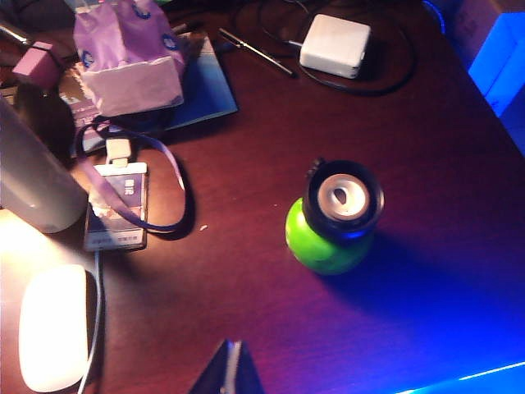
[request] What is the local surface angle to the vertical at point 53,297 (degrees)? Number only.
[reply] 85
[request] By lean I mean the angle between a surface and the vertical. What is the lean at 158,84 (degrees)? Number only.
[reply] 3
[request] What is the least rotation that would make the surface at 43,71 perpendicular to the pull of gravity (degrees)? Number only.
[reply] 75
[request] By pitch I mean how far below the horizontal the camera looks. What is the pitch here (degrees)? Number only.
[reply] 62
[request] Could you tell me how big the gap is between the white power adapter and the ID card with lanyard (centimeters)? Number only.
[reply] 21.0
